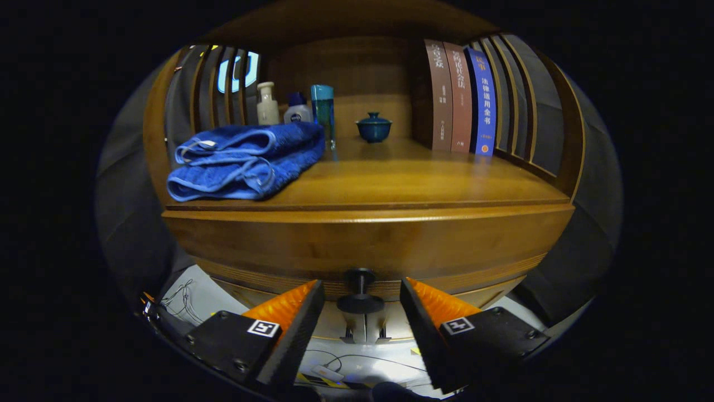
estimated depth of the small white bottle located at [297, 110] (inches): 11.7
point-to-point distance the small lidded blue pot located at [374, 127]–the countertop located at [401, 178] (inches): 8.2
range offset the cream pump bottle located at [268, 104] behind the countertop located at [401, 178] (inches): 4.2
the spot at pixel [252, 89] distance to camera (inches): 12.1
the folded blue towel located at [245, 159] range from camera (inches): 5.3
the small lidded blue pot located at [374, 127] camera depth (inches): 12.3
the spot at pixel [443, 116]-the spot at pixel [441, 296] closer to camera: spot at pixel [441, 296]
true distance the small white bottle located at [297, 110] to the tall teal bottle located at [323, 111] (inches): 2.6
